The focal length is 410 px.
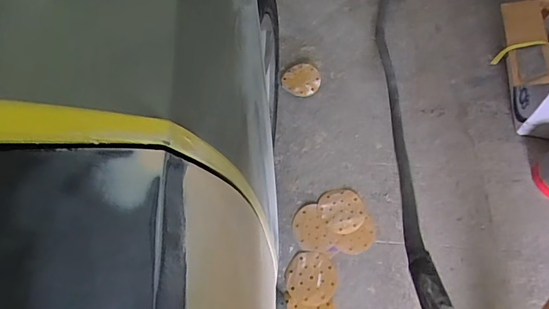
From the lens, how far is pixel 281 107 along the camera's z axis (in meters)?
1.490

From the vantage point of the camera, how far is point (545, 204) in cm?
128.7

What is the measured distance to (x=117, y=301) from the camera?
0.552 feet

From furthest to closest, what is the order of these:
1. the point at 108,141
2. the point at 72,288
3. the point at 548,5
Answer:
the point at 548,5, the point at 108,141, the point at 72,288

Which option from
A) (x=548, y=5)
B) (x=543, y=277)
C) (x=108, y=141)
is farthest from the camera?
(x=548, y=5)

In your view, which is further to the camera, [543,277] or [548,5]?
[548,5]

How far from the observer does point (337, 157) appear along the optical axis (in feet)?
4.608

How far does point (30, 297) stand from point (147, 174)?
2.82 inches

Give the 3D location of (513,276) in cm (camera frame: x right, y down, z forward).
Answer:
(71.9, 36.5, 119.8)

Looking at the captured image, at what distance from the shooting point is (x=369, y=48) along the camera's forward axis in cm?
166.9

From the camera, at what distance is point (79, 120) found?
0.185m

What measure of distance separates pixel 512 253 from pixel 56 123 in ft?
4.517

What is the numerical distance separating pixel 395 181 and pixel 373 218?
0.154 meters

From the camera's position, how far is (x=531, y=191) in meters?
1.321

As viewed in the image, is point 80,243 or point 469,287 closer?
point 80,243

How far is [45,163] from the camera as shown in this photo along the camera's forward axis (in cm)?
16.8

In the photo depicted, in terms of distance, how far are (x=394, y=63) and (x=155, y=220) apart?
62.56 inches

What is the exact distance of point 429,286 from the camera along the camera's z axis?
0.565 metres

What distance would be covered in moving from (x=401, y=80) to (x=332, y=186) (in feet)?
1.853

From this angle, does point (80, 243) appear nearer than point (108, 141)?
Yes

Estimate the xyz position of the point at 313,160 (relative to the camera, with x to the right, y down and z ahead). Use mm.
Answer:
(140, 19, 1403)

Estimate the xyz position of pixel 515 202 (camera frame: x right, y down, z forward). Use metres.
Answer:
(0.800, 0.159, 1.305)

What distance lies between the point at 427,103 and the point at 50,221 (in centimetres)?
152.9
